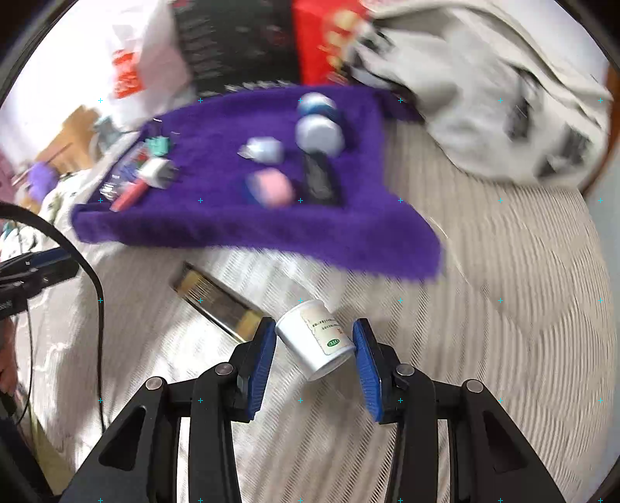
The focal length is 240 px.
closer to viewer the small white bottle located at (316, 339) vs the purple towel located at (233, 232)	small white bottle
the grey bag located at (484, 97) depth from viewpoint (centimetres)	12
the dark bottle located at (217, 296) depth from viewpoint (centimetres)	14
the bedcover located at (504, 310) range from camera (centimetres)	13
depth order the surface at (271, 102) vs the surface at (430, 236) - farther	surface at (271, 102)
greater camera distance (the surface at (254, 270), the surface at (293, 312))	surface at (254, 270)
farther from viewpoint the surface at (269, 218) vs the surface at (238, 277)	surface at (238, 277)
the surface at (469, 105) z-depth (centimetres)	13
